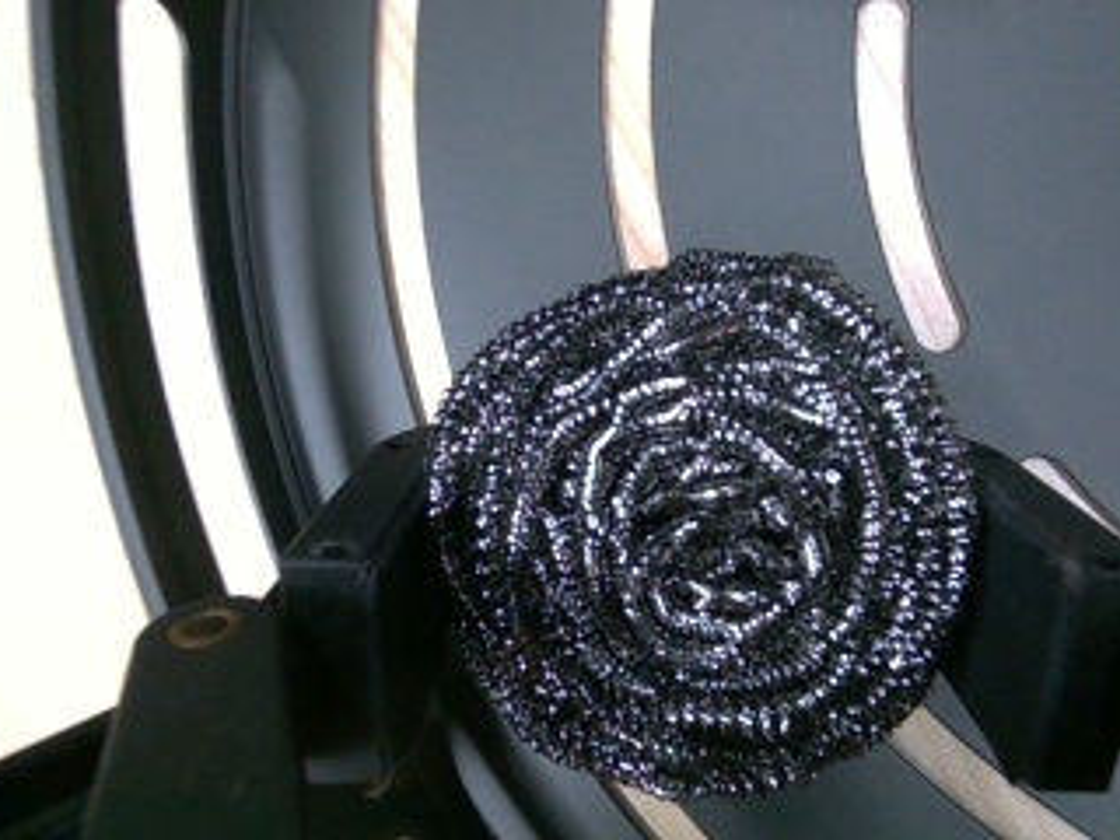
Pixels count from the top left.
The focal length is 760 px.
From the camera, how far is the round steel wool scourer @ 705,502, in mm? 61
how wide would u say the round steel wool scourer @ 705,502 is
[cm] 4.7
